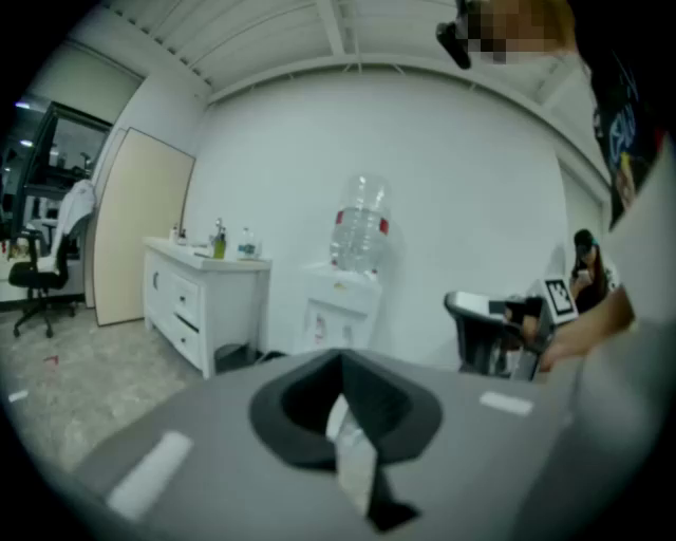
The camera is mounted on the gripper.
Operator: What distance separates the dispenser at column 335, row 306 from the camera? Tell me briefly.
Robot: Maybe 625 millimeters.
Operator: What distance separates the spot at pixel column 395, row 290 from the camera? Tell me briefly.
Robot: Maybe 870 millimeters.
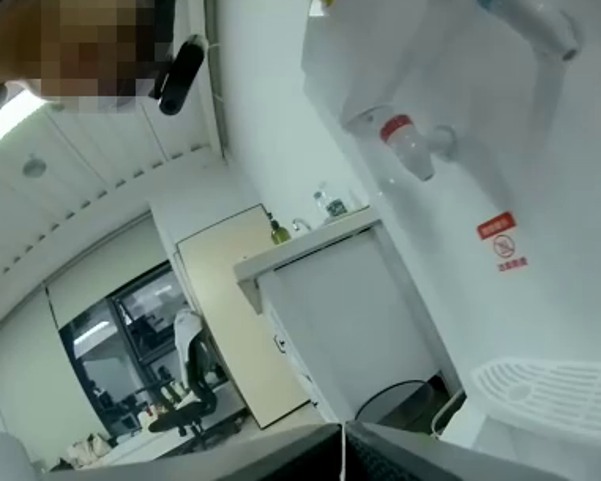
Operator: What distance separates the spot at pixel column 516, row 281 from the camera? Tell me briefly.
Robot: Maybe 135 millimeters.
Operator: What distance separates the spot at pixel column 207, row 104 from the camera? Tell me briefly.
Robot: Maybe 2215 millimeters.
